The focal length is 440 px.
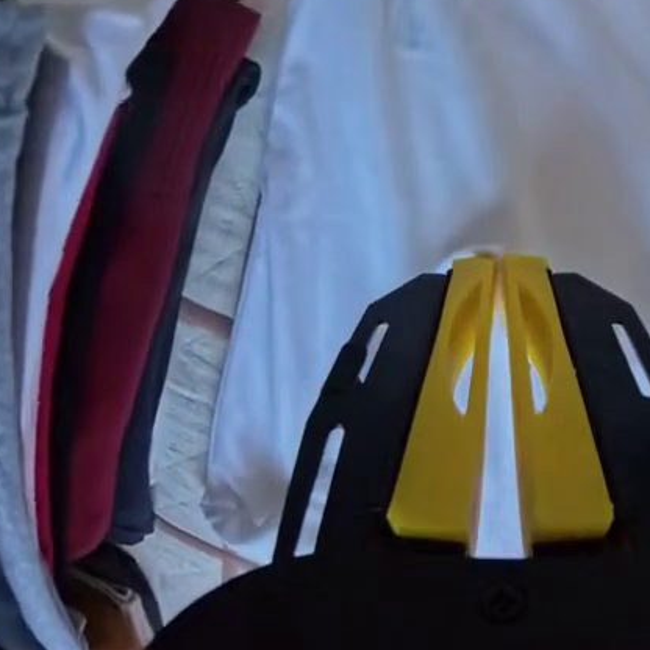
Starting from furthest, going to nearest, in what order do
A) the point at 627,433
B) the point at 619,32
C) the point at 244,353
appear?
the point at 244,353 > the point at 619,32 > the point at 627,433

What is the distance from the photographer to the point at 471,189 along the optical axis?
17.4 centimetres

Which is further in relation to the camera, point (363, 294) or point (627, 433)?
point (363, 294)

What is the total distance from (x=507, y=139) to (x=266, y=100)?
11.1cm

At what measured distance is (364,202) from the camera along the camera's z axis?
0.189 meters

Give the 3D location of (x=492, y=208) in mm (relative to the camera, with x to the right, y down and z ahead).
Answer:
(71, -50, 174)

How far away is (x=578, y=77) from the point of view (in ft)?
0.475

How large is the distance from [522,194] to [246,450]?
19.9 cm

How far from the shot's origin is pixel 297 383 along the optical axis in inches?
8.92

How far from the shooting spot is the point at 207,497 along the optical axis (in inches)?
10.66

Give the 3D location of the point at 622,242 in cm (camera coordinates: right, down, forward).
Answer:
(13.1, -3.5, 16.1)

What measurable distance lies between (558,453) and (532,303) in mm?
42

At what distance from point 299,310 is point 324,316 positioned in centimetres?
1.3

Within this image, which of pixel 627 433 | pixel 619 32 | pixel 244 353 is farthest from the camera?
pixel 244 353

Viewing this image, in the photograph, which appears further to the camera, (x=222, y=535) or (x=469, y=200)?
(x=222, y=535)

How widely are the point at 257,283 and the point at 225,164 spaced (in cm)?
5.8

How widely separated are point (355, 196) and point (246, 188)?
0.174 ft

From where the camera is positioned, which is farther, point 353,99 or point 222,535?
point 222,535

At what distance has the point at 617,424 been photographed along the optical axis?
64 millimetres

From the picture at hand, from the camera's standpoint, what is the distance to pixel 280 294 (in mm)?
214

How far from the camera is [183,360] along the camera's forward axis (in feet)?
0.797

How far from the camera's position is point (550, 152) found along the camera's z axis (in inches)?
6.26

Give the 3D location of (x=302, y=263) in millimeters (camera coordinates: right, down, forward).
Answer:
(-11, -28, 206)
